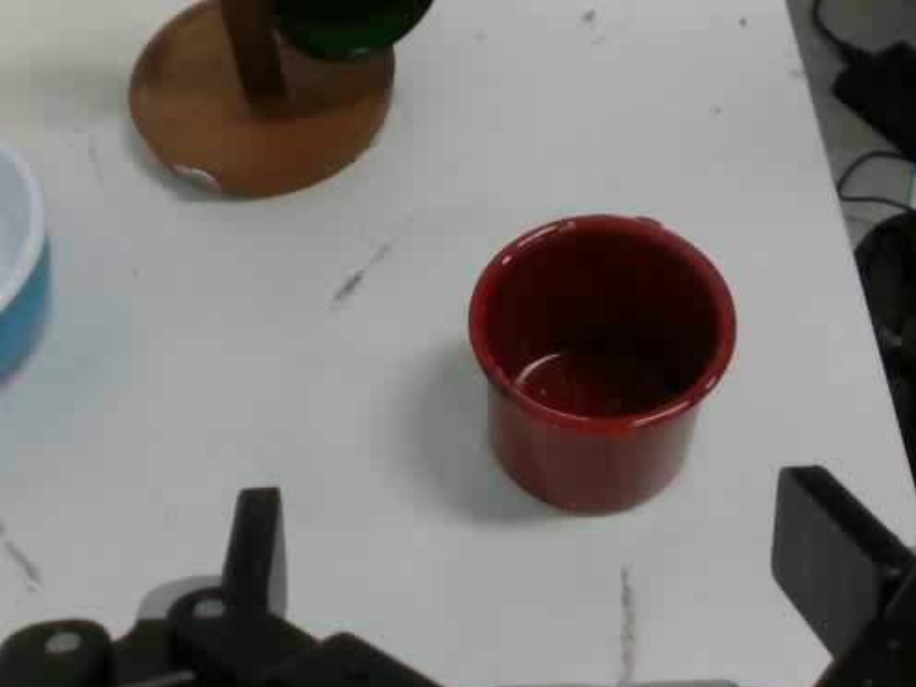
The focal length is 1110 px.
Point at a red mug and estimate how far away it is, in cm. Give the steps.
Pixel: (604, 327)
Edge pixels: (579, 218), (640, 501)
Size in pixels = sqrt((640 - 579)**2 + (501 - 218)**2) = 289 px
Real size ~ 11.6 cm
Depth = focal length * real size / size in pixels = 1110 * 11.6 / 289 = 44.6 cm
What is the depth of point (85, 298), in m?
0.564
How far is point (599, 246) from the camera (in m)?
0.439
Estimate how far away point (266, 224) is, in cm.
57.9
